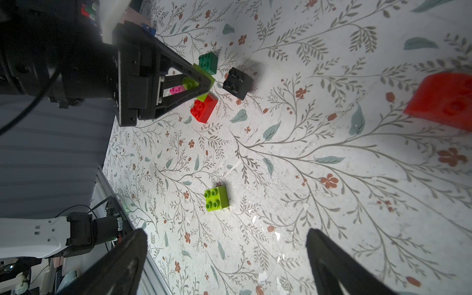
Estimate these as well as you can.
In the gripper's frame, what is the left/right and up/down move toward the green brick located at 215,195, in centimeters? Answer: left: 2.3 cm and down: 9.4 cm
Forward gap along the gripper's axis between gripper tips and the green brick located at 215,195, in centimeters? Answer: 13.6 cm
